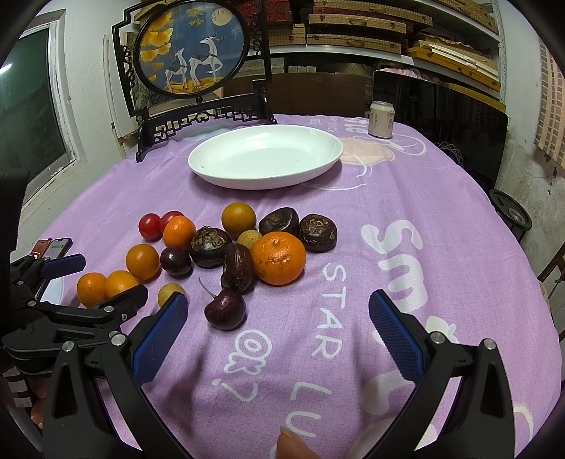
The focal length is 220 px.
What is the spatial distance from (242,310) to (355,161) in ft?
1.029

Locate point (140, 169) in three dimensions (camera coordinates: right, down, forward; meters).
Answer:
(-0.321, -0.142, 0.413)

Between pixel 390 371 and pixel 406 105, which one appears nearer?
pixel 390 371

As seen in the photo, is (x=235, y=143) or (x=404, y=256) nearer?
(x=404, y=256)

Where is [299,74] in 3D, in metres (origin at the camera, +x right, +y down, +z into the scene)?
(0.106, -0.849, 0.957)

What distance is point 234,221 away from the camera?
20.8 centimetres

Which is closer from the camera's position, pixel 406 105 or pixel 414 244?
pixel 414 244

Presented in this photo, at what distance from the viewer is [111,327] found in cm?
8.5

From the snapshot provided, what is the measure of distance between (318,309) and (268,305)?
0.039 m

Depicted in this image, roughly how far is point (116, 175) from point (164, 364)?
49.2 centimetres

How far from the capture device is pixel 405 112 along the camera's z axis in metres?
2.205

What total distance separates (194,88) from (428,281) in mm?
621

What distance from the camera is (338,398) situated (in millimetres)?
105

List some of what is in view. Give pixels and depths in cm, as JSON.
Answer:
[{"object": "black stand", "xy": [192, 60], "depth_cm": 39.3}, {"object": "drink can", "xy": [381, 119], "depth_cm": 42.8}, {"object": "empty white oval plate", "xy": [265, 159], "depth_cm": 36.4}]

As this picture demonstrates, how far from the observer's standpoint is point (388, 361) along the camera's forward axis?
0.388 ft

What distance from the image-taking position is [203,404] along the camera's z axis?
10.2cm

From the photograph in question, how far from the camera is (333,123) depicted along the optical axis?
1.784ft

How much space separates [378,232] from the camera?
0.217m
